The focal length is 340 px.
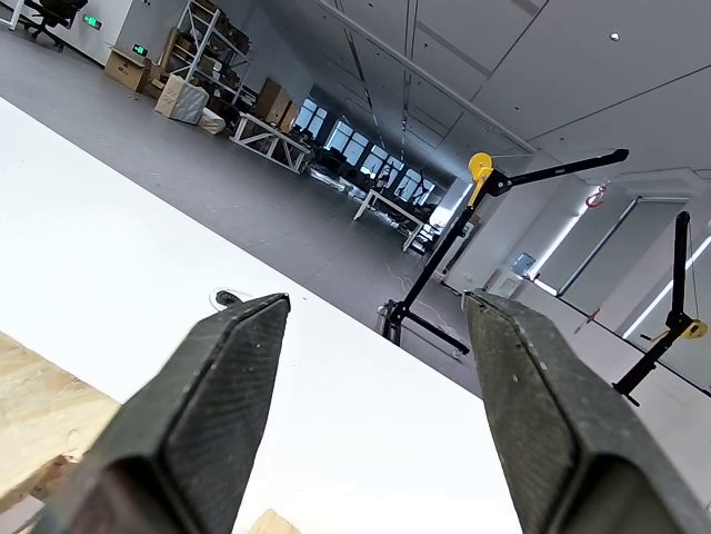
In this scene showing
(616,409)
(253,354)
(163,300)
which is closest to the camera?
(616,409)

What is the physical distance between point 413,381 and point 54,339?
1.110 feet

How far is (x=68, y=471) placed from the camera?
129mm

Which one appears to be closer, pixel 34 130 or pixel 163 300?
pixel 163 300

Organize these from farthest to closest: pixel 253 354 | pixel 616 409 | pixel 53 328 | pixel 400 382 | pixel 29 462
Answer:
pixel 400 382, pixel 53 328, pixel 29 462, pixel 253 354, pixel 616 409

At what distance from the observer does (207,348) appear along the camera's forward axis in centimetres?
6.4

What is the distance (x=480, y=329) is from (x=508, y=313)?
1.2cm

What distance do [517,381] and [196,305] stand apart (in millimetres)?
305

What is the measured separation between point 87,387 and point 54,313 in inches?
3.76

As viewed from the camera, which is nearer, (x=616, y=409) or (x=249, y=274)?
(x=616, y=409)

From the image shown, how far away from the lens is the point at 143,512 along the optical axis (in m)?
0.051

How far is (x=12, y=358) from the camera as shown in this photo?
15.1cm

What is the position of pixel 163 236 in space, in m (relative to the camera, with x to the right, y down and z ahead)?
(-0.232, -0.055, 0.387)

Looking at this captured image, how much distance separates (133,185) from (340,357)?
370 millimetres

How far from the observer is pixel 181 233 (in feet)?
1.373

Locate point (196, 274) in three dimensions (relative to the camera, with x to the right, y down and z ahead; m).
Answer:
(-0.179, -0.011, 0.355)

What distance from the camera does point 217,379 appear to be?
0.062m

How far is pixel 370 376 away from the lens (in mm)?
369

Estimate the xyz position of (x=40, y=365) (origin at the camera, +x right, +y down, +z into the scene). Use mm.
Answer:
(-153, 38, 157)

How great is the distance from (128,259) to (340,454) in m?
0.258

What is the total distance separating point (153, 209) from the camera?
432 mm

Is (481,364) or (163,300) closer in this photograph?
(481,364)

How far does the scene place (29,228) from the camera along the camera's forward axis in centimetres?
27.3
